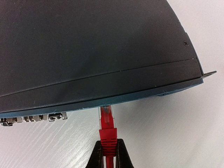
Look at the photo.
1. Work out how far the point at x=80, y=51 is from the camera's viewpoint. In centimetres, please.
roughly 8.7 cm
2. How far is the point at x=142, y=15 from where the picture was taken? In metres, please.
roughly 0.091 m
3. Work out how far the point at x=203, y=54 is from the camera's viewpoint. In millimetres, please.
roughly 124 mm
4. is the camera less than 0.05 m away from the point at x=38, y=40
nope
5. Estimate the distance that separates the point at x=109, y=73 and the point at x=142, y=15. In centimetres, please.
roughly 6.1 cm
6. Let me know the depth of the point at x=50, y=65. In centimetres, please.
roughly 8.7 cm
